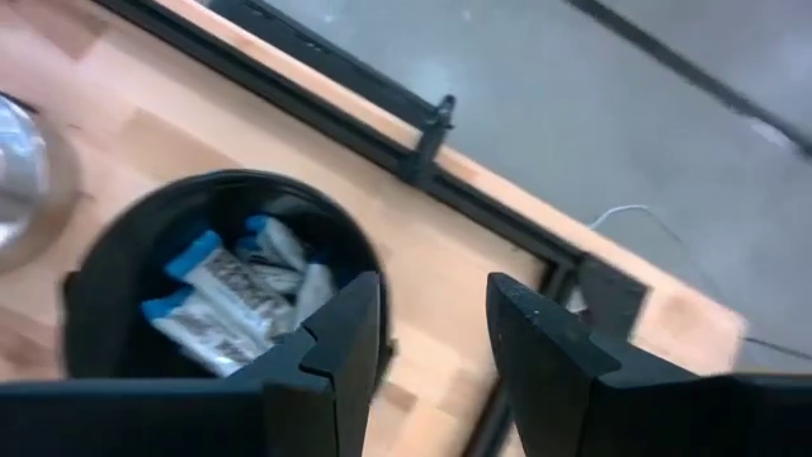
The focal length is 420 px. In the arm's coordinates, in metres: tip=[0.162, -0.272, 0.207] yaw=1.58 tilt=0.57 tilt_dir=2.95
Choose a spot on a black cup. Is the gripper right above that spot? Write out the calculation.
Black cup: at (189, 192)
Where the gripper would land: (382, 303)
Error right in the image ≈ -0.108 m
Error up in the image ≈ 0.055 m
Image right, in the arm's axes = (cos(yaw), sin(yaw)) = (cos(1.58), sin(1.58)) = (-0.009, 1.000)
Image up, in the arm's axes = (-sin(yaw), cos(yaw)) = (-1.000, -0.009)
Move = error right × image right + error up × image up = -0.108 × (-0.009, 1.000) + 0.055 × (-1.000, -0.009) = (-0.054, -0.108) m
Target = tip + move = (0.162, -0.272) + (-0.054, -0.108) = (0.108, -0.380) m
Length of the move = √((-0.054)² + (-0.108)²) = 0.121 m
Lined up (within 0.02 m)? 0.121 ≥ 0.02, so no
